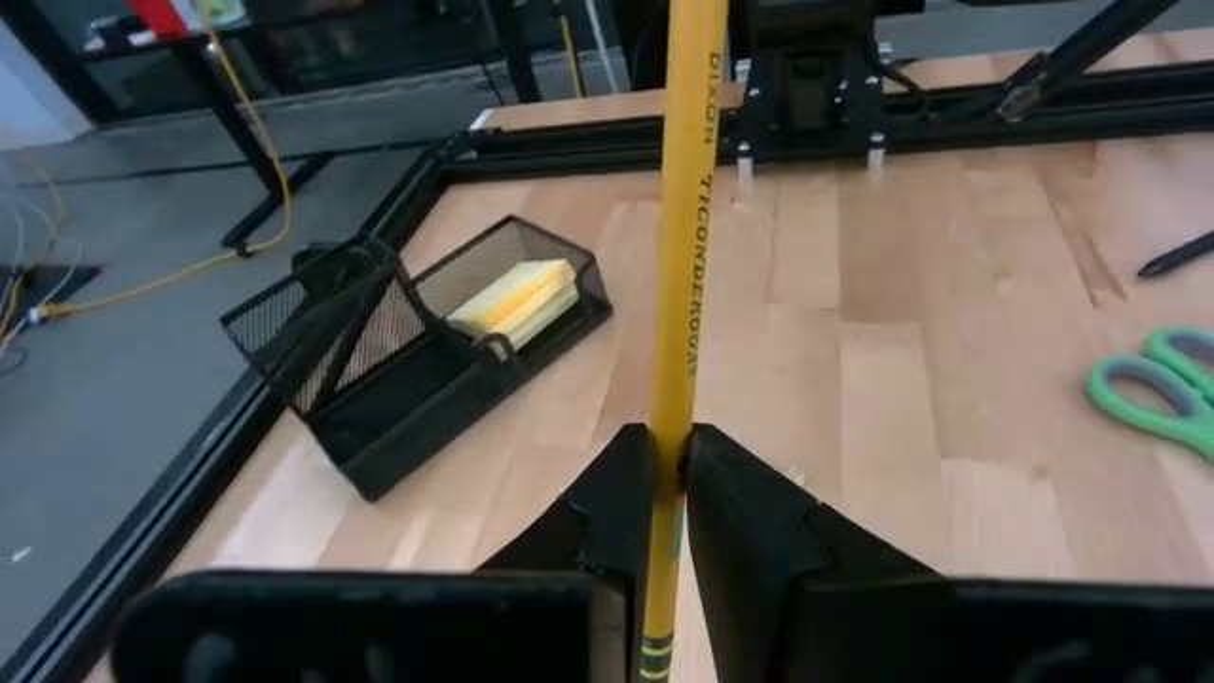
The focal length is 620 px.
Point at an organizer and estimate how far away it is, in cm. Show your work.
Position in the image: (386, 378)
Endpoints: (295, 412), (533, 224)
Span in pixels = sqrt((533 - 295)**2 + (412 - 224)**2) = 303 px
Real span ~ 20.9 cm
Distance from the camera = focal length * real span / span in pixels = 620 * 20.9 / 303 = 42.8 cm
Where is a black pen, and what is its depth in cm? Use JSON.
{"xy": [1169, 266], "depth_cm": 36.1}
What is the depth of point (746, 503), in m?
0.075
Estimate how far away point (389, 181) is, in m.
2.627
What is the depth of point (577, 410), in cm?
38.6
